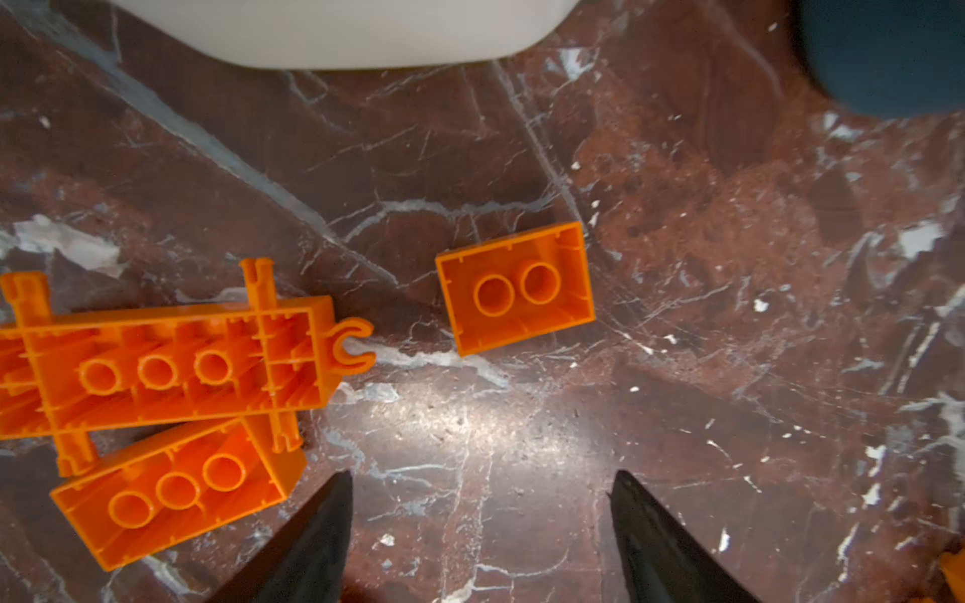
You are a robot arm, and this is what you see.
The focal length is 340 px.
Does moving the orange lego located at x=95, y=371 to the image centre require decreasing its x-coordinate?
no
Would the orange lego located at x=95, y=371 get closer to the centre if the camera's view shifted left?
yes
